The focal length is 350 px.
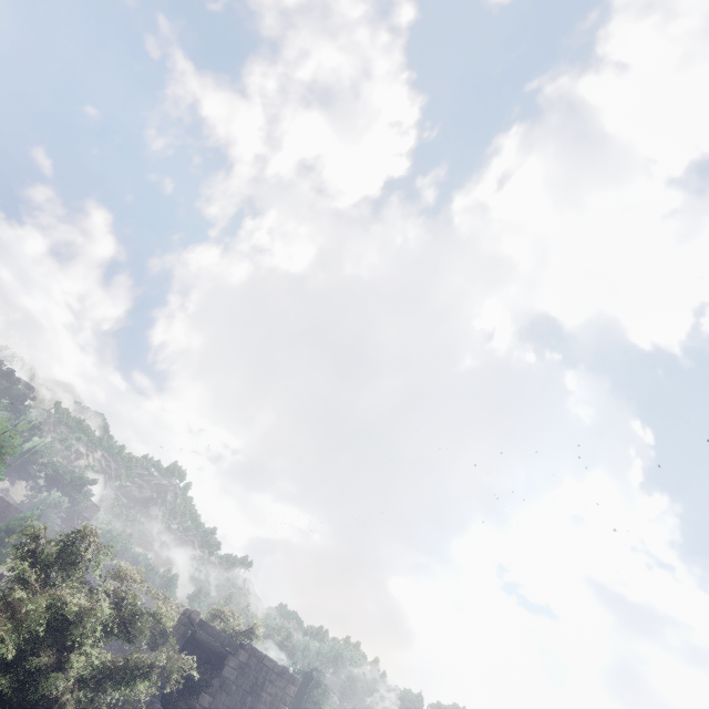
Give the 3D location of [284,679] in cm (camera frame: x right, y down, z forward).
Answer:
(-380, 1754, 1912)

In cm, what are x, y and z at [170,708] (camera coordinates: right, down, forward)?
(-1067, 2047, 2050)

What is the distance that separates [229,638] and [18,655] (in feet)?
59.1

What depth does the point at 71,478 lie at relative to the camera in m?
75.1

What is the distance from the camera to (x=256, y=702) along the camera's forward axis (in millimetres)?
18000

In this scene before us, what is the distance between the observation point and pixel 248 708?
17.7m

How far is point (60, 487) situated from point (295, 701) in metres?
66.4

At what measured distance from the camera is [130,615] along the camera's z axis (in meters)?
12.2

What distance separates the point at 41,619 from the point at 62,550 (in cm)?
463

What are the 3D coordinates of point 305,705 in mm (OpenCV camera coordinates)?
(-5337, 37955, 38375)

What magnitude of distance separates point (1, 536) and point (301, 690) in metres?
32.6

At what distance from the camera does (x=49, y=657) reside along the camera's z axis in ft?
29.2

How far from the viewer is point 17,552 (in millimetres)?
12031

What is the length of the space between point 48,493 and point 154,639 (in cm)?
5559

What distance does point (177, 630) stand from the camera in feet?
68.7

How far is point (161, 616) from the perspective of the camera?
12672mm

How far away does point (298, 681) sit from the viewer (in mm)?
19500

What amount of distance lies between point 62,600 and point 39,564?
4.57 feet
